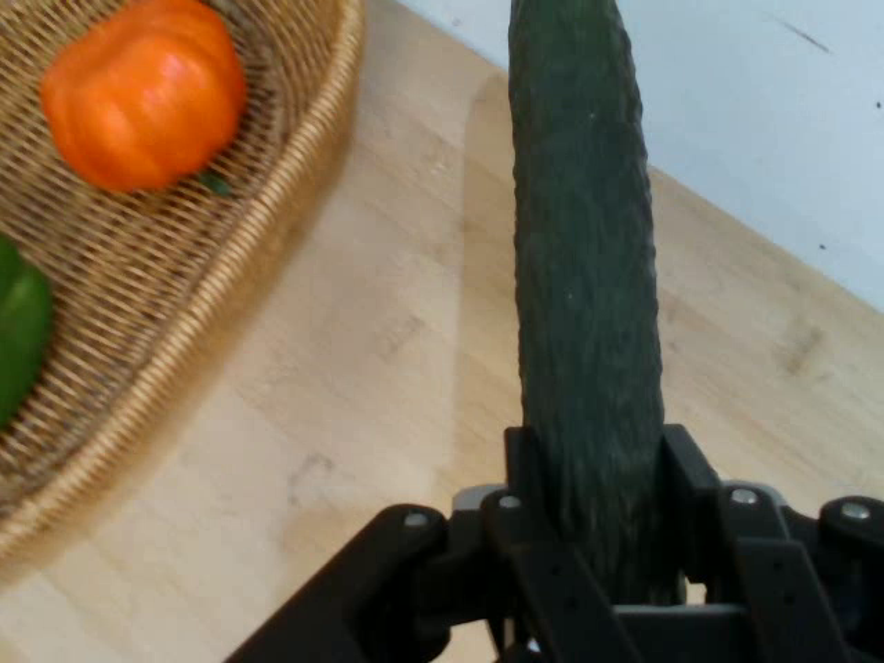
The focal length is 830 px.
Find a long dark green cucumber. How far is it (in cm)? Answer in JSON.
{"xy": [589, 304], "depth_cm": 16.7}
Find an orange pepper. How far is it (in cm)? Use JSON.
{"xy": [145, 90], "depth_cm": 30.8}
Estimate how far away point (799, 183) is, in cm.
35.7
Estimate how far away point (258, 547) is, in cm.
31.3
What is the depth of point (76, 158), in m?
0.322
